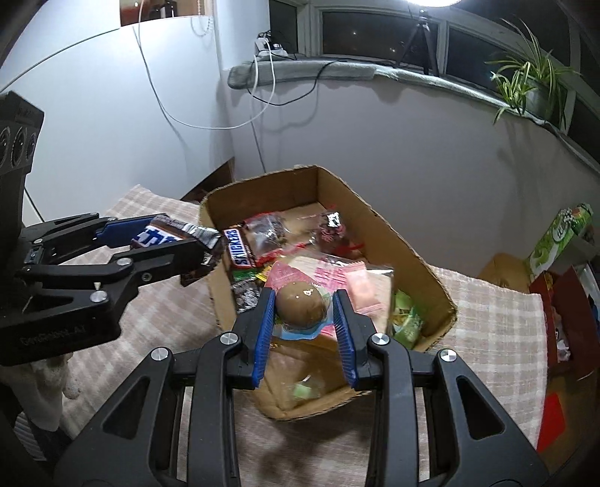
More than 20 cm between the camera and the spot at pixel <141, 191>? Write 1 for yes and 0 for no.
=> 1
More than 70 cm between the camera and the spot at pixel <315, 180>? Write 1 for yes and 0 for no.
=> 0
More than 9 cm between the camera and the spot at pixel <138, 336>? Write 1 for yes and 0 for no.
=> 1
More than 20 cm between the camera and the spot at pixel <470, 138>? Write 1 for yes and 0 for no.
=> 1
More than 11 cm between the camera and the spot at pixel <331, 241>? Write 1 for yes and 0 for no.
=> 1
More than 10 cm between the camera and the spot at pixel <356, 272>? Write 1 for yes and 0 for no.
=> 1
